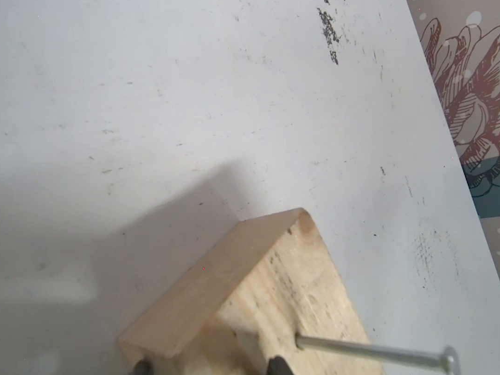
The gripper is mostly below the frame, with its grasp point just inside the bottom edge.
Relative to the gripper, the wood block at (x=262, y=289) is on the right.
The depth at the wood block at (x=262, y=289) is one hundred four millimetres.
